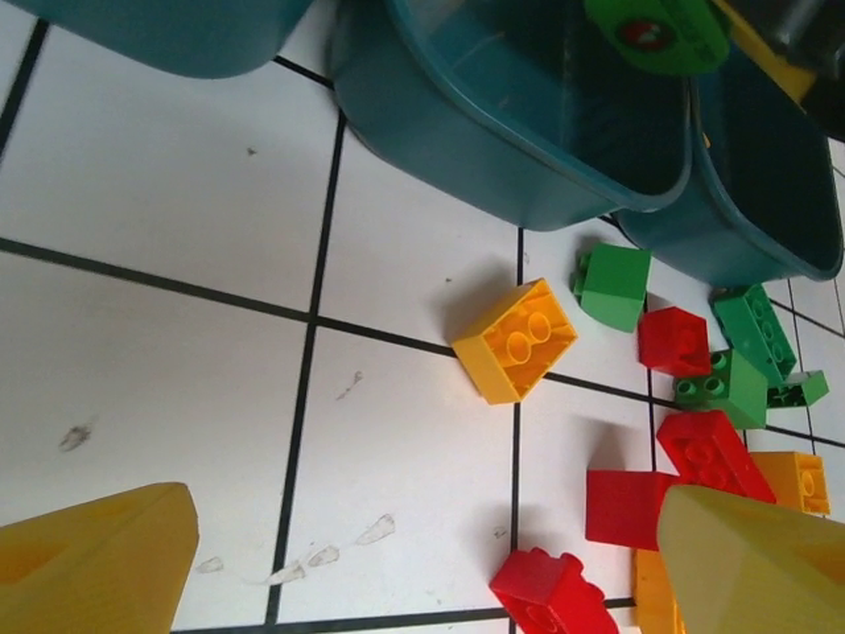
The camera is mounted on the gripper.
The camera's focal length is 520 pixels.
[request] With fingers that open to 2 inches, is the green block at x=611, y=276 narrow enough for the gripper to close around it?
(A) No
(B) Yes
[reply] B
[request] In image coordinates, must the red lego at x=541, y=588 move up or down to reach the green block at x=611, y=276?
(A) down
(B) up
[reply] B
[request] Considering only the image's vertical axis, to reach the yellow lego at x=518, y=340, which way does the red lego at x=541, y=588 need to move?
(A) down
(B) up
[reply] B
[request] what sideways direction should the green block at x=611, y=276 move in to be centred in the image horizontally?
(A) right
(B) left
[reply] B
